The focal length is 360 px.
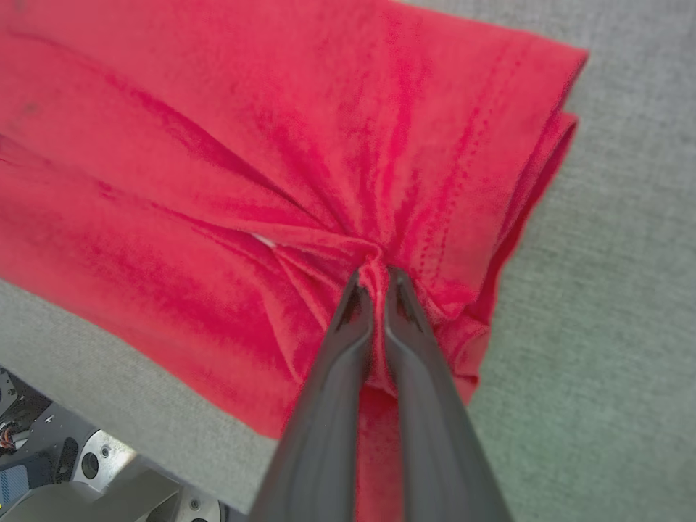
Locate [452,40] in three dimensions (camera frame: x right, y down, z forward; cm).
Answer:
(2.8, -6.0, 9.3)

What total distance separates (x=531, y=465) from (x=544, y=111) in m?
0.10

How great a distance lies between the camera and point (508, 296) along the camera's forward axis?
0.319 ft

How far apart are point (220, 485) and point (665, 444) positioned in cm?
15.0

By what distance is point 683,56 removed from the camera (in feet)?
0.28

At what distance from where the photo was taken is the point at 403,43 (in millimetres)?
97

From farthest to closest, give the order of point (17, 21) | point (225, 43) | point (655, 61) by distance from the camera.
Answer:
point (17, 21), point (225, 43), point (655, 61)

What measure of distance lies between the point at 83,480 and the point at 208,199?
1.499 ft

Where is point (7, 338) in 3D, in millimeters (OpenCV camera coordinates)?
(-160, 37, 170)

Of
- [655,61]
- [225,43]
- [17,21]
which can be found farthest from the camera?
[17,21]

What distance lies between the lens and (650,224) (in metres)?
0.09

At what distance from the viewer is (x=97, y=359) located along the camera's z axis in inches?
5.86

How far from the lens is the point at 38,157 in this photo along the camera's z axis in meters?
0.14

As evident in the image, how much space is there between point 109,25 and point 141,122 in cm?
3.4

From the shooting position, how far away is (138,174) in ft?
0.40

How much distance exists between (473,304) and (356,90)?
0.07 metres

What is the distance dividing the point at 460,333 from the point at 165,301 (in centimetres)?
9.5

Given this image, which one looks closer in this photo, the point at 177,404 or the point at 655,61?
the point at 655,61

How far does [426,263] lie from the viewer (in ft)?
0.31

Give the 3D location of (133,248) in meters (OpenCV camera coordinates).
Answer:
(-0.074, -0.004, 0.127)

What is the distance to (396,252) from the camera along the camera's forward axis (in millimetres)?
99

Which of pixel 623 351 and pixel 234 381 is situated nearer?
pixel 623 351
